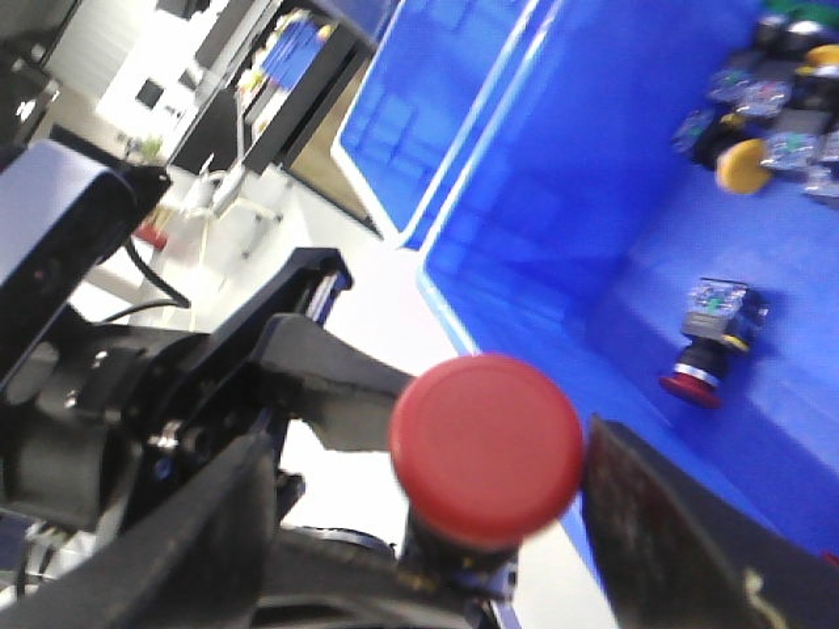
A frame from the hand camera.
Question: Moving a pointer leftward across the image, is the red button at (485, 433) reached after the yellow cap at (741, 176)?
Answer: Yes.

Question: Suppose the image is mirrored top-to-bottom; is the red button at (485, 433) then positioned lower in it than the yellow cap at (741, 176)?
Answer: No.

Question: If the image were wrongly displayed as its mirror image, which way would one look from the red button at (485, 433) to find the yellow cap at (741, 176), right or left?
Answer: Left.

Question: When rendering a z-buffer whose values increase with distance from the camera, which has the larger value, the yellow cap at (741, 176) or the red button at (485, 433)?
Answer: The yellow cap.

